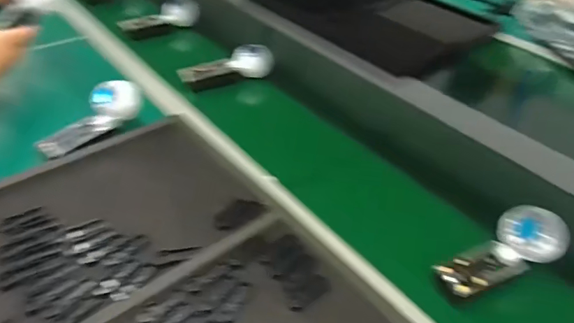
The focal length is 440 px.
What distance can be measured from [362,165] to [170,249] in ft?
0.979

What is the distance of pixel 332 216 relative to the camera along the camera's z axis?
2.115ft

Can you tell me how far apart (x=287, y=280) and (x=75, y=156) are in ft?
1.176

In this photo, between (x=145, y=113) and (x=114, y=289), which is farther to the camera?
(x=145, y=113)

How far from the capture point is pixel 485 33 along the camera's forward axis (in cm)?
115.6

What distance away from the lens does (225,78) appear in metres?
0.897

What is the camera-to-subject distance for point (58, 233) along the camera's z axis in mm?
549

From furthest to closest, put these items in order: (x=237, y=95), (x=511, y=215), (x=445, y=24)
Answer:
(x=445, y=24) > (x=237, y=95) > (x=511, y=215)

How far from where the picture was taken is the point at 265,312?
0.475 m

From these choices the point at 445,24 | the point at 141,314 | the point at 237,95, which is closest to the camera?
the point at 141,314

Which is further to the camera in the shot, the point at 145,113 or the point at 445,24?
the point at 445,24

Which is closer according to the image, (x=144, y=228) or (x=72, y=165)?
(x=144, y=228)

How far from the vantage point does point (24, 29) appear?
28.76 inches

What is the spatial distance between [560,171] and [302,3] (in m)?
0.972

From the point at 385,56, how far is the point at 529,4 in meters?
0.470

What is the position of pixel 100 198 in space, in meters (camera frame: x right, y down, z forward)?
(-0.247, 0.050, 0.586)

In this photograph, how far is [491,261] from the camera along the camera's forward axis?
53.8 cm

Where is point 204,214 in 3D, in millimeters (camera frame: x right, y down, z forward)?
(-105, 69, 566)

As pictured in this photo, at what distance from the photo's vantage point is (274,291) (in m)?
0.494

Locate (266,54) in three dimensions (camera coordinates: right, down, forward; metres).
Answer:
(-0.042, -0.218, 0.901)

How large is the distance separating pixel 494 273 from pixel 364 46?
760 mm

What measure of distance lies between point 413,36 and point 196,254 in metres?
0.792

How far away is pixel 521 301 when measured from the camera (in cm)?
51.5
